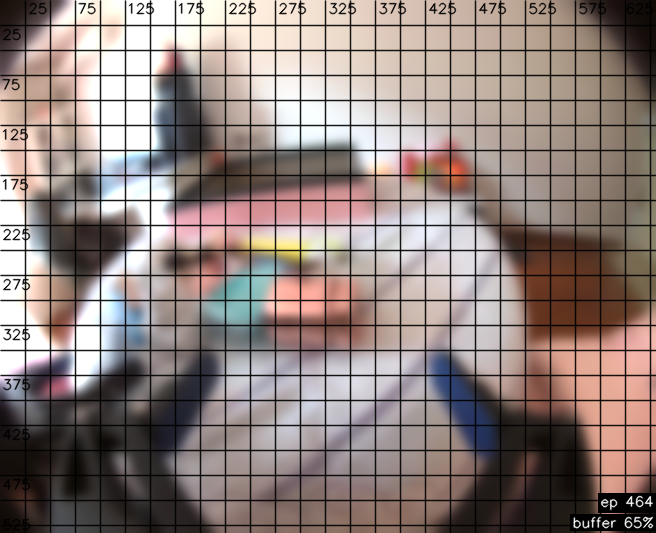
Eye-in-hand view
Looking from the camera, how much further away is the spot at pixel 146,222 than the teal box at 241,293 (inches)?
~36.8 inches
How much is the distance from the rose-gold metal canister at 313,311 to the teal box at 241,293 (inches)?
~2.4 inches
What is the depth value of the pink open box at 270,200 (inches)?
~11.4 inches
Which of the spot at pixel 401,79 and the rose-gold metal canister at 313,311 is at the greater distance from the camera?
the spot at pixel 401,79
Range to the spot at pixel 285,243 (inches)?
~9.2 inches
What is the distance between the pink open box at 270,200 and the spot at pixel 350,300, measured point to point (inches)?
~7.9 inches
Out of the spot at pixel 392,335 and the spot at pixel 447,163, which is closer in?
the spot at pixel 392,335
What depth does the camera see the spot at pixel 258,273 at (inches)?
~7.5 inches
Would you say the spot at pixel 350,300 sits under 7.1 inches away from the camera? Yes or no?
yes
